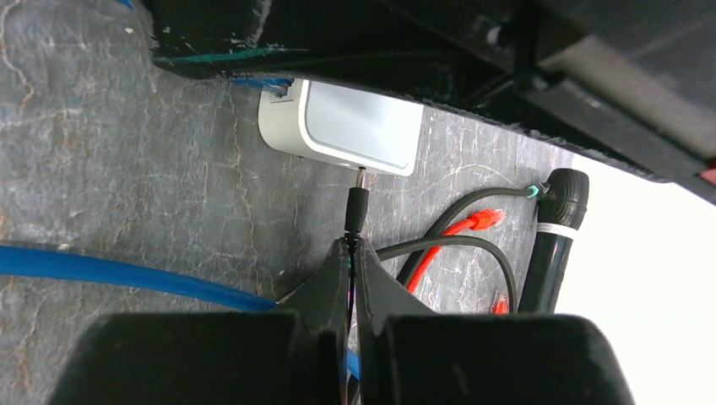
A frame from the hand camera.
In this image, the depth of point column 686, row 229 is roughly 42 centimetres.
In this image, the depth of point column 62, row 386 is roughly 3 centimetres.
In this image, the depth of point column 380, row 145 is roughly 14 centimetres.
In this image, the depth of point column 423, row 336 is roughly 3 centimetres.
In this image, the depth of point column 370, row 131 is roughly 14 centimetres.
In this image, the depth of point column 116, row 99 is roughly 10 centimetres.
